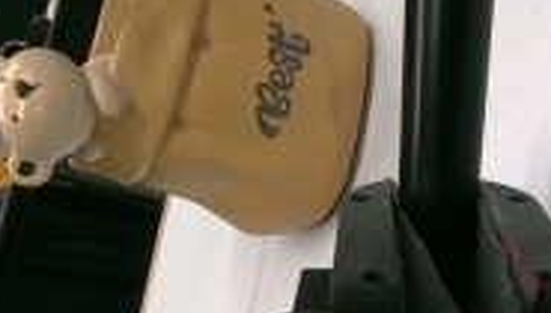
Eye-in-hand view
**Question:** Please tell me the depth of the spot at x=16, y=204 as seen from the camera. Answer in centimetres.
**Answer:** approx. 107.7 centimetres

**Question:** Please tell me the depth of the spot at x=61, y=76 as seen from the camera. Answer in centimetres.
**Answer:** approx. 17.3 centimetres

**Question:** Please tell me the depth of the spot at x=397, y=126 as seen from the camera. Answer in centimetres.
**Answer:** approx. 19.1 centimetres

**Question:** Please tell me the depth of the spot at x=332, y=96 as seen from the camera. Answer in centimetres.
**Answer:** approx. 19.9 centimetres

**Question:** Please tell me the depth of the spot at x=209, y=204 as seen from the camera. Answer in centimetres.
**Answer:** approx. 21.0 centimetres

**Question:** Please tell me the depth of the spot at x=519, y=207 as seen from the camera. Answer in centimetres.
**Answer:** approx. 9.0 centimetres

